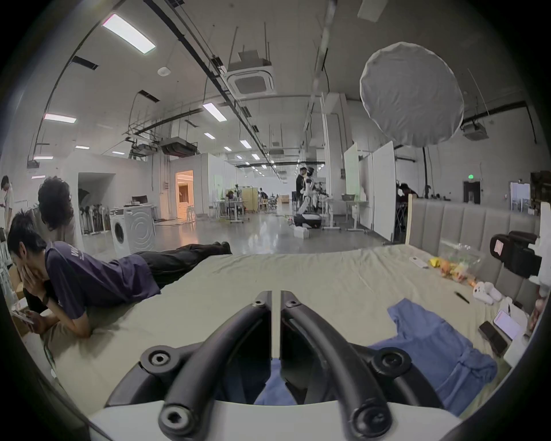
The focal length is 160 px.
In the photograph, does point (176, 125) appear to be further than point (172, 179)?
No

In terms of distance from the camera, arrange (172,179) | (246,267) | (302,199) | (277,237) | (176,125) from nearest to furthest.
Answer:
(246,267), (277,237), (302,199), (176,125), (172,179)

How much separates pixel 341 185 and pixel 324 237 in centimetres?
298.8

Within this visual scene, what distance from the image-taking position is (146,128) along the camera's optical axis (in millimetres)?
4148

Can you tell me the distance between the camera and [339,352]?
0.151 ft

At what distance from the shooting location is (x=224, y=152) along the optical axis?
742.8 centimetres

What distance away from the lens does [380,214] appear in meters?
2.908

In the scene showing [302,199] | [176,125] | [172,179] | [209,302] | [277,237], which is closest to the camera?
[209,302]

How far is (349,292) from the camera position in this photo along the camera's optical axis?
56.6 centimetres

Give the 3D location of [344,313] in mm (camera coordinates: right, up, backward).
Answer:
(223, -301, -447)

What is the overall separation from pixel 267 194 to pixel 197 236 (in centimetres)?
418.6

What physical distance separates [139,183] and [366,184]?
8.384m

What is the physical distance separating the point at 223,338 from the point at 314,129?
7836 mm

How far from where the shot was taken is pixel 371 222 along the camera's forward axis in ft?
11.029

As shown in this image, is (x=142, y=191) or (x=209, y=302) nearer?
(x=209, y=302)

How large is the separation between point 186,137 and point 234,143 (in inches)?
93.58

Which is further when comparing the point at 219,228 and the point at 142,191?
the point at 142,191

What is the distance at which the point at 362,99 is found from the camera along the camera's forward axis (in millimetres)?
910

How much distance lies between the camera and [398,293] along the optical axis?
48.4 centimetres

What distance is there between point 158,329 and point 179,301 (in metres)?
0.176

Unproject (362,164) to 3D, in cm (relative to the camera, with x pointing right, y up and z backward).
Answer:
(224.7, 146.9, -367.5)

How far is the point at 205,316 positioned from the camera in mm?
452

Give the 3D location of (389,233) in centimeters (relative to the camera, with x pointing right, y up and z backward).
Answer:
(206.7, -22.7, -250.5)
